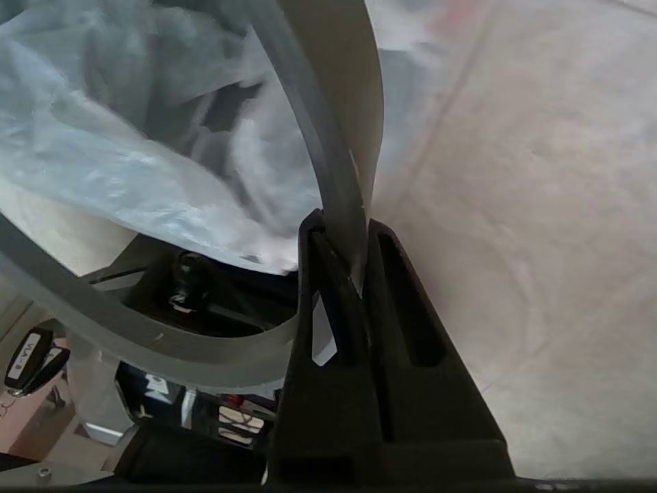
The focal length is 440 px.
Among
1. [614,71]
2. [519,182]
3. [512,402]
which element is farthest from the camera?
[512,402]

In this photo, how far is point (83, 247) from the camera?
0.82 metres

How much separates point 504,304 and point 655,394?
1.008 ft

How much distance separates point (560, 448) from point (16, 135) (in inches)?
41.47

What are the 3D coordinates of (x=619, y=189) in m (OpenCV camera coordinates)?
(0.303, -0.059, 0.467)

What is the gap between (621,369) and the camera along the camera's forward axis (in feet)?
2.23

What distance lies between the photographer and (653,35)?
361 millimetres

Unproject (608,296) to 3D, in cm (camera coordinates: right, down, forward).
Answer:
(36.3, 6.5, 58.1)

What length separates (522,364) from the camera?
2.426 ft

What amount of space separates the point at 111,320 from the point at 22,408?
0.26 m

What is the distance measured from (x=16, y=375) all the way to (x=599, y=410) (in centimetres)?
86.5

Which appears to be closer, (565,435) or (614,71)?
(614,71)

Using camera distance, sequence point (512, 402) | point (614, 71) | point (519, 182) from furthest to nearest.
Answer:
1. point (512, 402)
2. point (519, 182)
3. point (614, 71)

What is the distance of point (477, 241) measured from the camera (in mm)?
570

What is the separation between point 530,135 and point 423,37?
14.6 centimetres

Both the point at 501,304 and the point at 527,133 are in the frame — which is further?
the point at 501,304

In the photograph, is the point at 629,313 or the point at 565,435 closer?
the point at 629,313

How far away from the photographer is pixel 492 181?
0.50 m

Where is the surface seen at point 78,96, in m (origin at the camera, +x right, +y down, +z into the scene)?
(-0.121, -0.072, 0.209)

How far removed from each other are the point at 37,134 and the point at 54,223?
68.4 cm

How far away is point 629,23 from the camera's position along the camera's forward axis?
1.179ft

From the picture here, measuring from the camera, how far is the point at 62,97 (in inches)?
8.15

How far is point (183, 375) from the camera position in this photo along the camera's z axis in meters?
0.20
